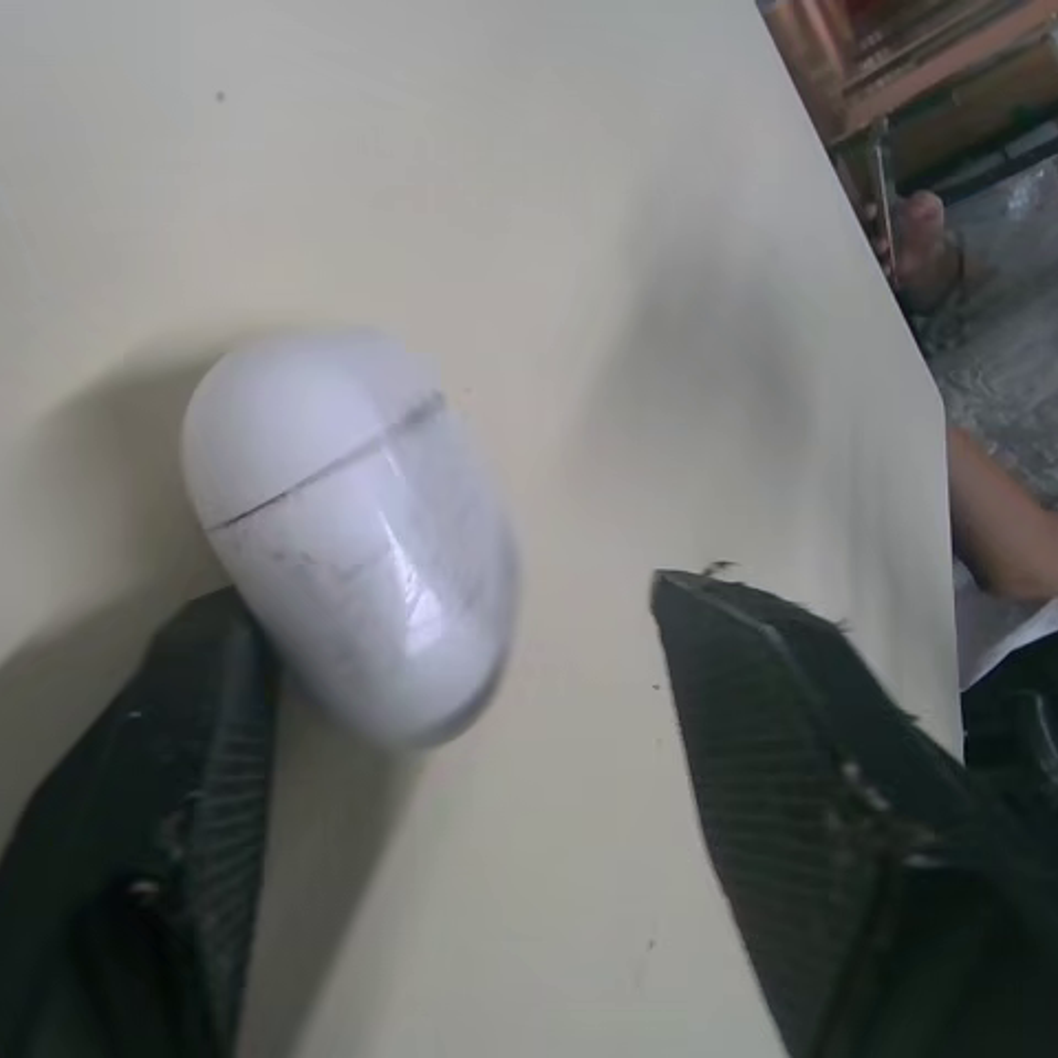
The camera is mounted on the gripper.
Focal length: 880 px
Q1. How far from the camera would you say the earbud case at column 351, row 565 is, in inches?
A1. 3.2 in

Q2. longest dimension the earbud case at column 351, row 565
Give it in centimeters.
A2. 4.3 cm

